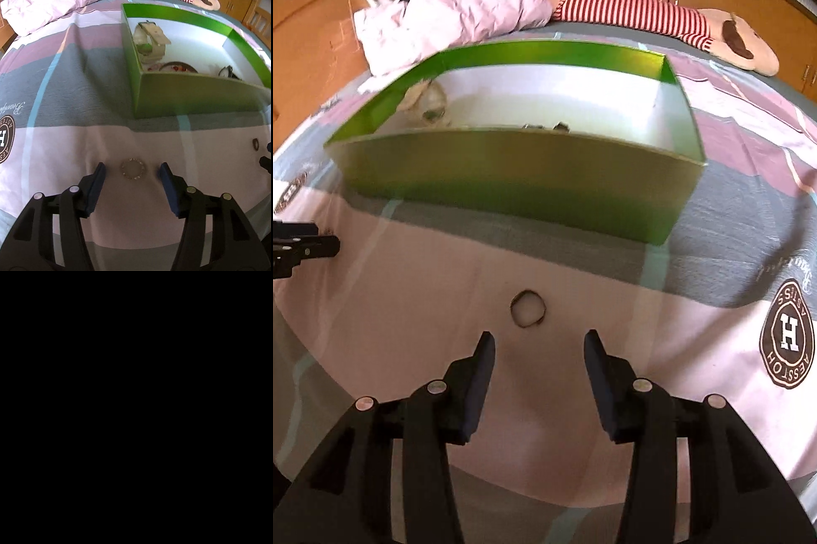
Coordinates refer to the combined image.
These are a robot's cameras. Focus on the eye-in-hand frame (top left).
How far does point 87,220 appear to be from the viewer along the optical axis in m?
0.10

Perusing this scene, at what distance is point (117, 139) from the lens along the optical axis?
130 millimetres

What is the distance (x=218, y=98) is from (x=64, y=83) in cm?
19.9

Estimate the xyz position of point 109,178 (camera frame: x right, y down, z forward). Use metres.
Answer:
(-0.026, 0.042, 0.120)

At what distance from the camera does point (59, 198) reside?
7.1cm

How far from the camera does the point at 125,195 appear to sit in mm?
115

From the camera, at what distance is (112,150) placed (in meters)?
0.13

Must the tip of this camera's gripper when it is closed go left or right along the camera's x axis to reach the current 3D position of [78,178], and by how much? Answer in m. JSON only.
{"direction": "left", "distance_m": 0.055}

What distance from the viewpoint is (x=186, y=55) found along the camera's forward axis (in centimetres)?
18.8

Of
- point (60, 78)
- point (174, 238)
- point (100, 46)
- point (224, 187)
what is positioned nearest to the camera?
point (174, 238)

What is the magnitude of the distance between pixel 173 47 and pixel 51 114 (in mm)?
231

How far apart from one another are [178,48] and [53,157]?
0.876 ft

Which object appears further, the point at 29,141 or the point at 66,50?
the point at 66,50

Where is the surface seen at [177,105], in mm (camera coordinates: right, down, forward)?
(42, -29, 120)

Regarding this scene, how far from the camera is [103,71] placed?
16.1cm

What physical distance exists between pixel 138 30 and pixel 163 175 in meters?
0.19

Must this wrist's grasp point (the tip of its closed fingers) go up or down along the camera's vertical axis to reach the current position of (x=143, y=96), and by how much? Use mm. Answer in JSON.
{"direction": "up", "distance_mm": 63}

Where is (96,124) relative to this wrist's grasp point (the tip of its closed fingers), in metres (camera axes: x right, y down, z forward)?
(-0.038, -0.044, 0.002)

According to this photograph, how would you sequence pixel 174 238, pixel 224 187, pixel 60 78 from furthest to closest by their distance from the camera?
pixel 60 78 > pixel 224 187 > pixel 174 238

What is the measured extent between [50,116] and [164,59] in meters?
0.19

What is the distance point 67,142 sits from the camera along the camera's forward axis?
0.419 feet

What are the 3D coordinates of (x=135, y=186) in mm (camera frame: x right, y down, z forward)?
(0, 50, 119)

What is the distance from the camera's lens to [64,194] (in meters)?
0.07

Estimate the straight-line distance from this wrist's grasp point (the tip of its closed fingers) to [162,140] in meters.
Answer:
0.04

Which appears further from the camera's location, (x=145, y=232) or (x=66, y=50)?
(x=66, y=50)
